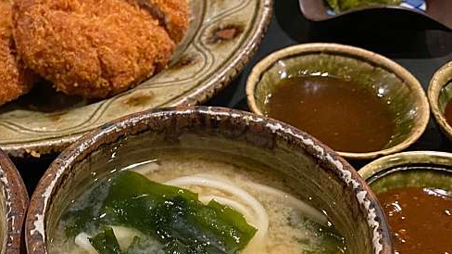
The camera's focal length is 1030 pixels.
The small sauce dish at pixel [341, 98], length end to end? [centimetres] 8.3
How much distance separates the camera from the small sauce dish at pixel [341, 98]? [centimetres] 47.1
